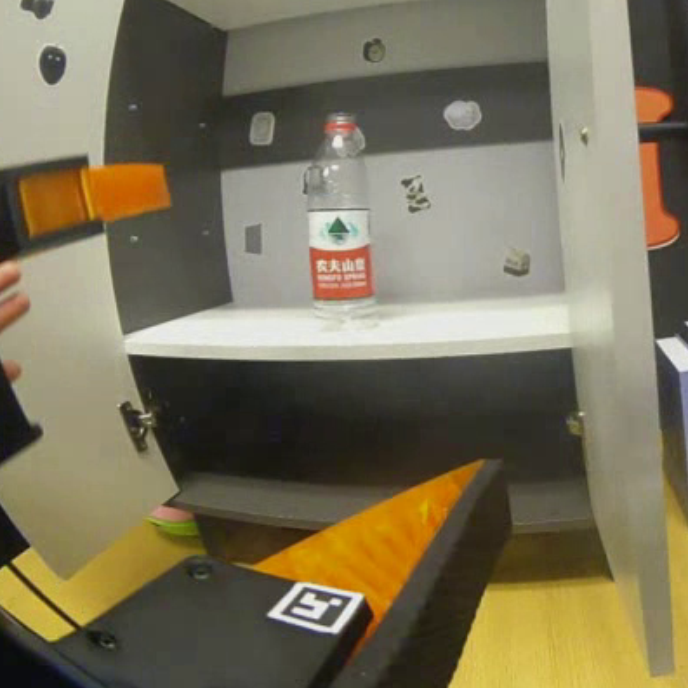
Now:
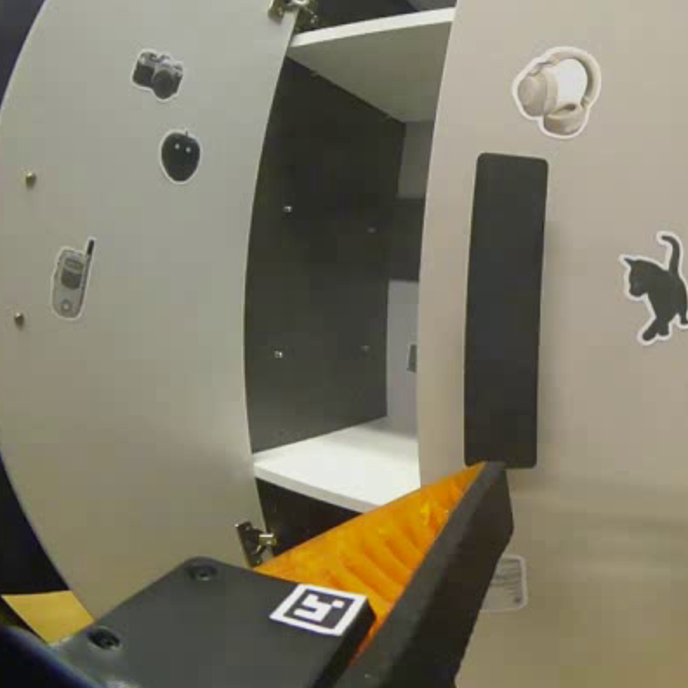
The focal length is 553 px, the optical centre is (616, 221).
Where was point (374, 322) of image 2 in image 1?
[212, 209]
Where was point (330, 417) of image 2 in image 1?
[187, 300]
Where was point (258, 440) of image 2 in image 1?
[127, 322]
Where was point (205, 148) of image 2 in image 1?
[70, 57]
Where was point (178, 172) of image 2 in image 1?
[50, 78]
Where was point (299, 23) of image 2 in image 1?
out of view
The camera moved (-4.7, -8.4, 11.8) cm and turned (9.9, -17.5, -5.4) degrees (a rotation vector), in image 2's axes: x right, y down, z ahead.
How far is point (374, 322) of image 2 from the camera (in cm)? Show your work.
Same point in image 1: (212, 209)
Lens distortion: too large to triangulate
Depth by eye ≈ 65.9 cm
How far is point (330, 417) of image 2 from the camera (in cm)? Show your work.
Same point in image 1: (187, 300)
Lens distortion: too large to triangulate
Depth by eye ≈ 55.4 cm
